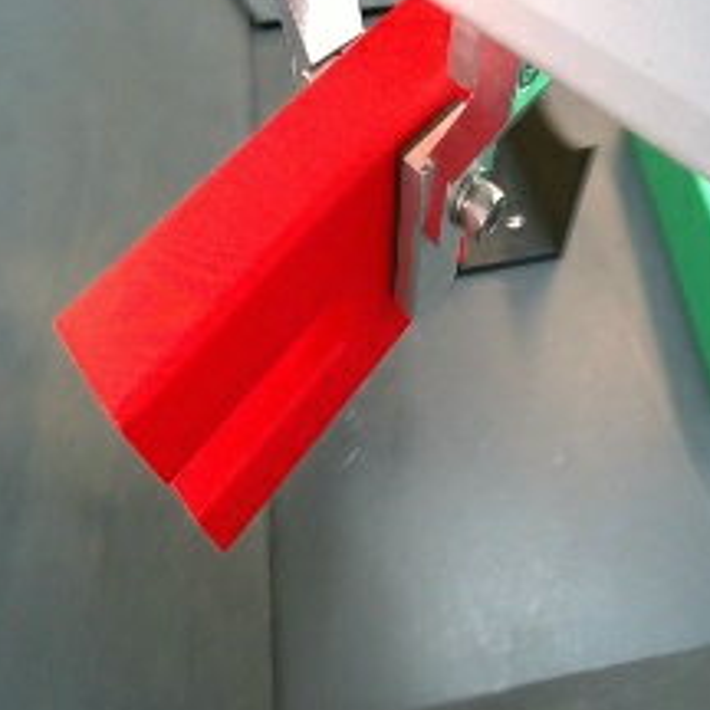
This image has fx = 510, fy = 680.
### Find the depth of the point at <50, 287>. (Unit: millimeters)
247 millimeters.

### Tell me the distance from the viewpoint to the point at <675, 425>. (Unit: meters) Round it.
0.31 meters.

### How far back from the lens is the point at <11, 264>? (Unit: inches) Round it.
9 inches.

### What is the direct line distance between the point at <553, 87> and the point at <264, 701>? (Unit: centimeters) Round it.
45 centimeters.

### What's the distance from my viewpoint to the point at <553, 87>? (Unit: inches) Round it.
19 inches.

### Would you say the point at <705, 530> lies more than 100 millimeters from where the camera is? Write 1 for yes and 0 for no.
1

